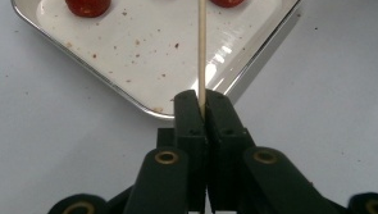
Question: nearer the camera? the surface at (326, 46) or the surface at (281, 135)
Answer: surface at (281, 135)

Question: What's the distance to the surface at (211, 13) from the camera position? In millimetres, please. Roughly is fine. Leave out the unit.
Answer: 189

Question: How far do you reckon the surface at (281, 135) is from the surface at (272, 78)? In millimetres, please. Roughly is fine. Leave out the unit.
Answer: 37

